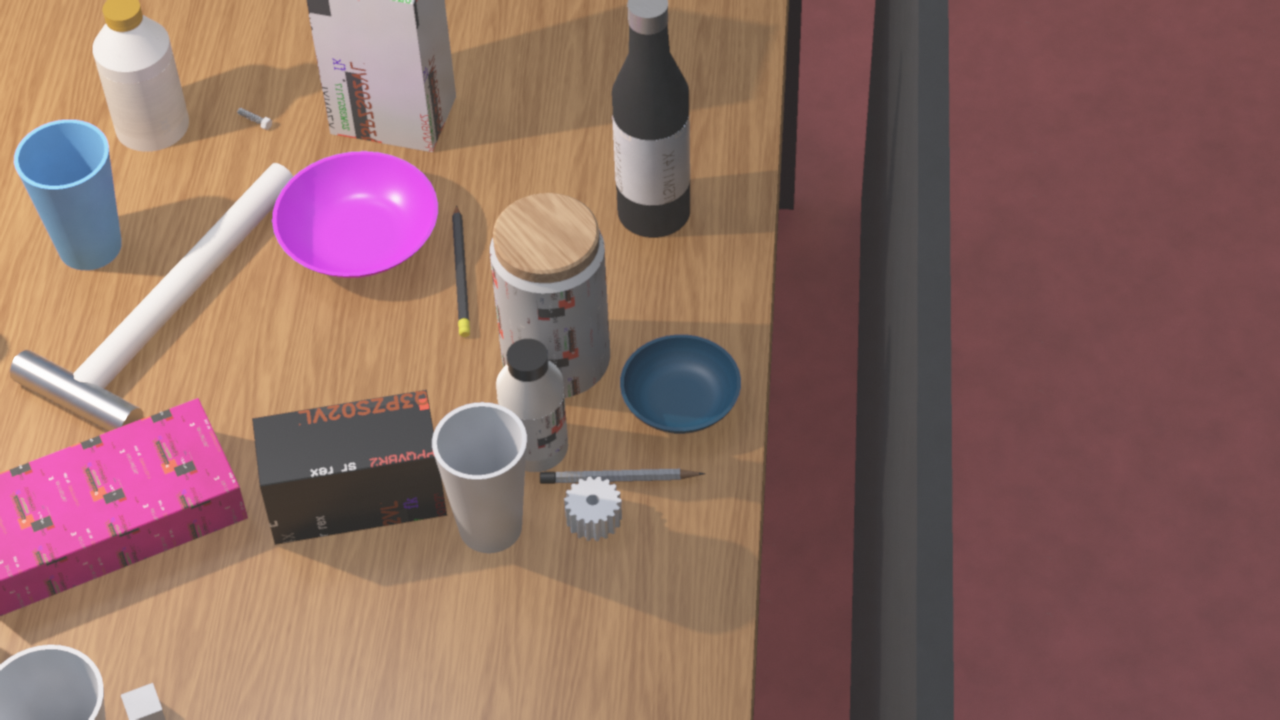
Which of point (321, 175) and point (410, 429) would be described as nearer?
point (410, 429)

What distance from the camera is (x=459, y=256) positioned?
1.947 m

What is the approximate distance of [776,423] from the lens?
2.749m

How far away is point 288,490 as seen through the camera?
5.710ft

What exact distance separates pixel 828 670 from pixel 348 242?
2.761 ft

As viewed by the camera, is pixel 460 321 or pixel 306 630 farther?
pixel 460 321

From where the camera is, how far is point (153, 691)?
1.690m

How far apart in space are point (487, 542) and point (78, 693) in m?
0.307

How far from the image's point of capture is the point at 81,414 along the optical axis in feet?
6.074

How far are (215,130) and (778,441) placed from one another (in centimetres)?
90.2

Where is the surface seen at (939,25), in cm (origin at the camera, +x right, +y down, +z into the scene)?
(19.8, -22.1, 160.7)

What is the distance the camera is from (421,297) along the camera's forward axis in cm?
193.2

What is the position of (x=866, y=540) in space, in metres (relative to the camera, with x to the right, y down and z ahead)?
(0.206, 0.165, 2.216)

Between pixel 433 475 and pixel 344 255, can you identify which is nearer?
pixel 433 475

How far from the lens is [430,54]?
196.7 cm

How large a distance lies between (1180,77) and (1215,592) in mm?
767

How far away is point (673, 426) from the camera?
1.841 meters
